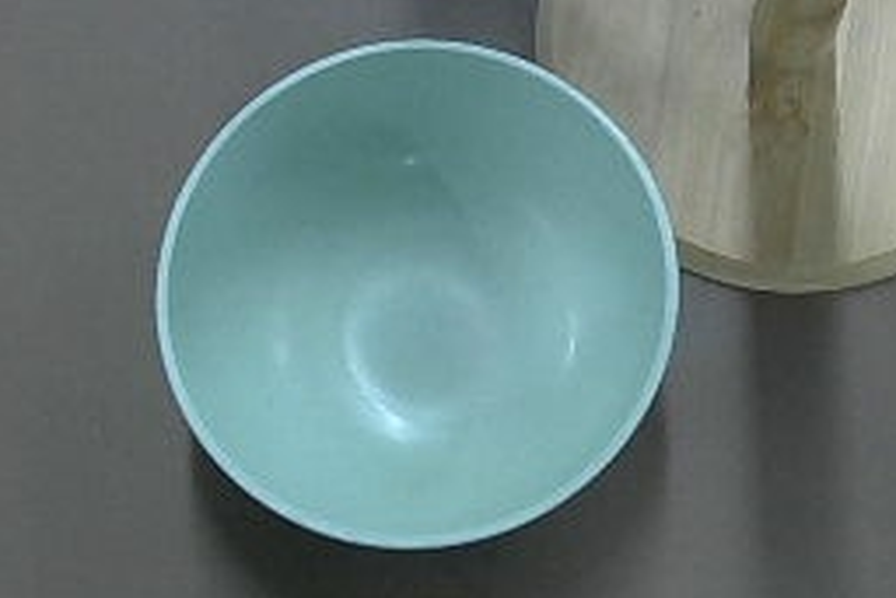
The wooden stand at pixel (817, 36) lies at roughly 0.449 m from the camera.
The green bowl at pixel (421, 278) lies at a distance from the wooden stand at pixel (817, 36) of about 0.131 m.
The real-world width of the green bowl at pixel (421, 278) is close to 0.135 m.
From the viewpoint of this photo, the green bowl at pixel (421, 278) is 0.470 m away.
